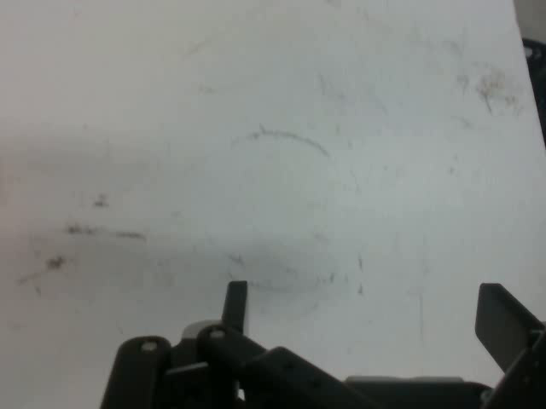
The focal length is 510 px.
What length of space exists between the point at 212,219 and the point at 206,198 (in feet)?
0.040

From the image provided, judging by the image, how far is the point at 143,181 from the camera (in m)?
0.277

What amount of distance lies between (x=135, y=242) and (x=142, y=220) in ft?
0.041

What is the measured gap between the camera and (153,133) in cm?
28.6

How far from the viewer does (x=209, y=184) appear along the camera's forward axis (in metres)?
0.285

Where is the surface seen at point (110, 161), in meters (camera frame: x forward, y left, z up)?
(0.277, 0.087, 0.023)

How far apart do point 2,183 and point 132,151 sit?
0.065 meters

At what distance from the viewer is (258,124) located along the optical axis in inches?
11.91

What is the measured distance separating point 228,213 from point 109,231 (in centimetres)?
6.2

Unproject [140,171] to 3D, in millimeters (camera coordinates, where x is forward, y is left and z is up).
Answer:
(279, 72, 17)

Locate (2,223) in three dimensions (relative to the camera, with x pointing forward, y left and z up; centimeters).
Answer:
(25.8, 13.4, -1.0)

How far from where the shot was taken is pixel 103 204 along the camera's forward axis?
0.270m

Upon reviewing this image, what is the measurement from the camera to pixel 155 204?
27.6 cm

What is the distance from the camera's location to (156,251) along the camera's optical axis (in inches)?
10.57

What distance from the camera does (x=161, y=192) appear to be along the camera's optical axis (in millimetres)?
278

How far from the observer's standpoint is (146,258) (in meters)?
0.267

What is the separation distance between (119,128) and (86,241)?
0.065 meters
